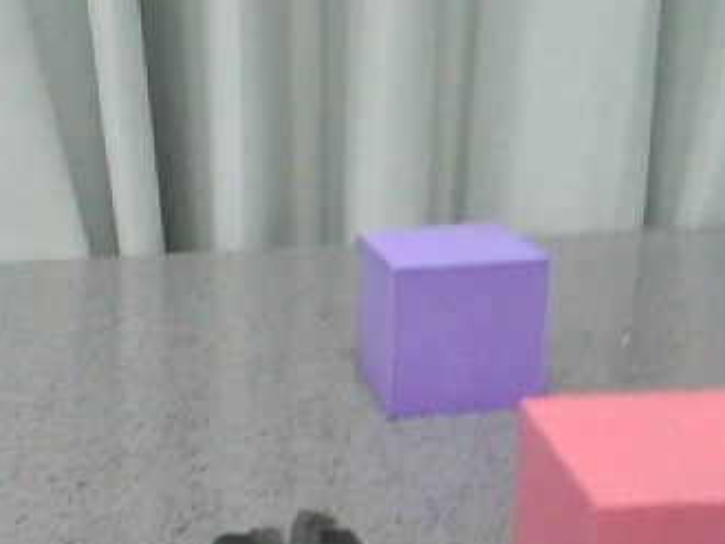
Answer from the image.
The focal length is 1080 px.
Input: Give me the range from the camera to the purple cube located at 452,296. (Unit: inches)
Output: 15.8 inches
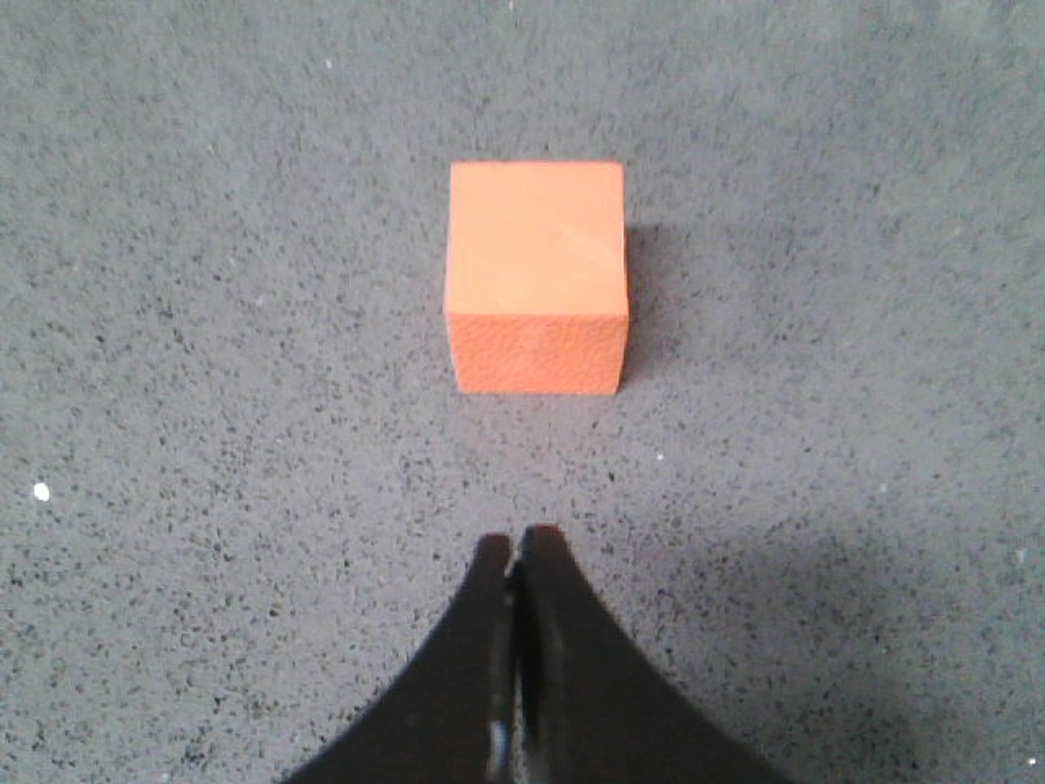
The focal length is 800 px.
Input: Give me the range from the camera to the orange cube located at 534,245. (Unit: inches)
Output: 10.3 inches
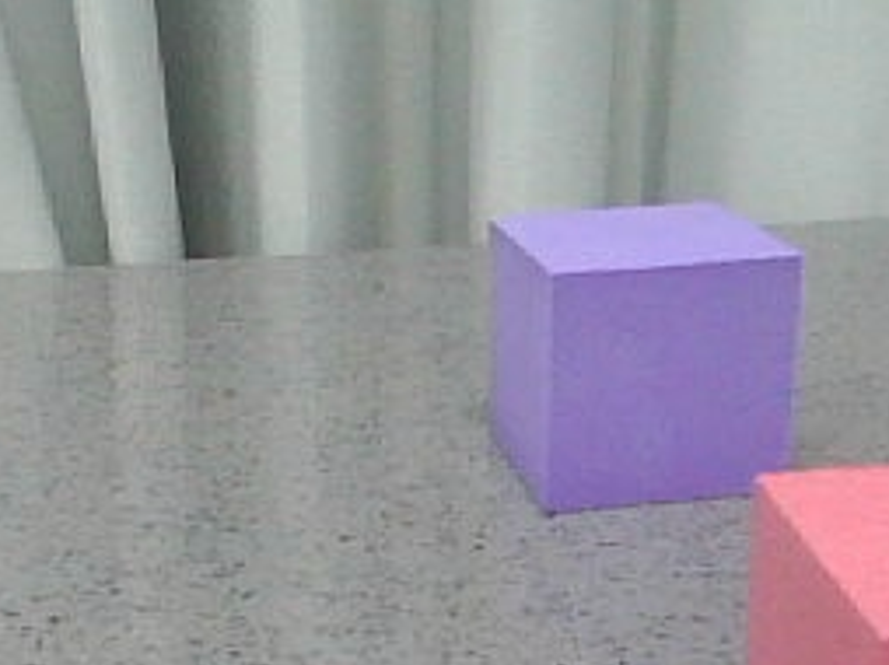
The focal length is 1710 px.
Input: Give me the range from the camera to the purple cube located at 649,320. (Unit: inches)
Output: 15.6 inches
